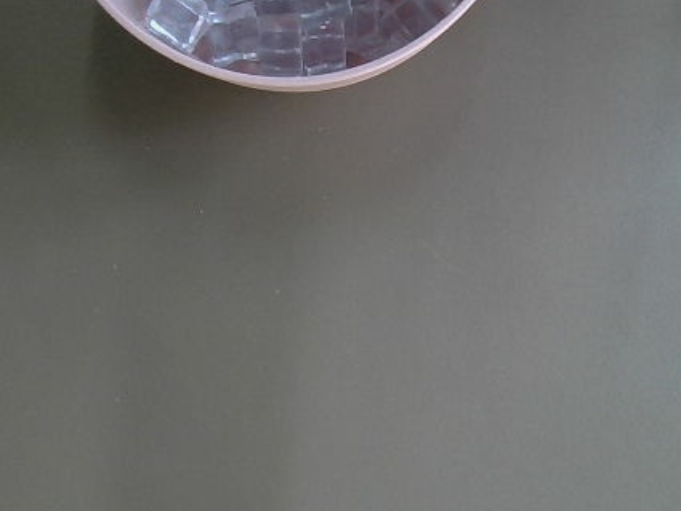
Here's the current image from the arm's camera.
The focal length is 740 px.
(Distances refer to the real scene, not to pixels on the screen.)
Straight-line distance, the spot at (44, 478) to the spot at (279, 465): 124 millimeters.
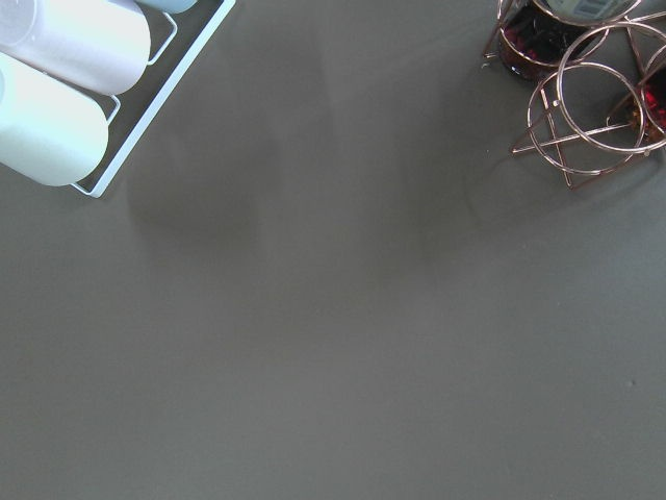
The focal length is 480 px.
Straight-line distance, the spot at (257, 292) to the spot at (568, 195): 284 millimeters.
